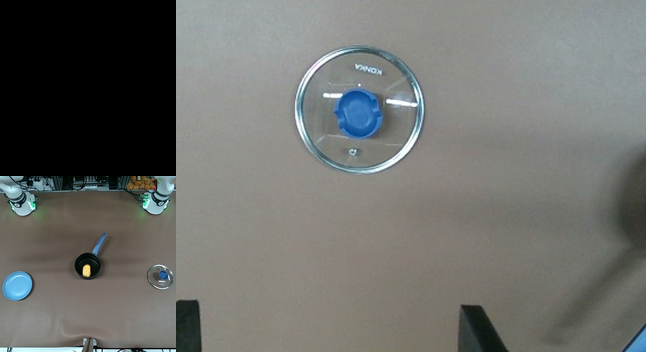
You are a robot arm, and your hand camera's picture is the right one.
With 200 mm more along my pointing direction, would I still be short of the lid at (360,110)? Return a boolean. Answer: true
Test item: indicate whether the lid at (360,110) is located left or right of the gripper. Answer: right
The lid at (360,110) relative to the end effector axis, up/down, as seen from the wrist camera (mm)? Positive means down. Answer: -94
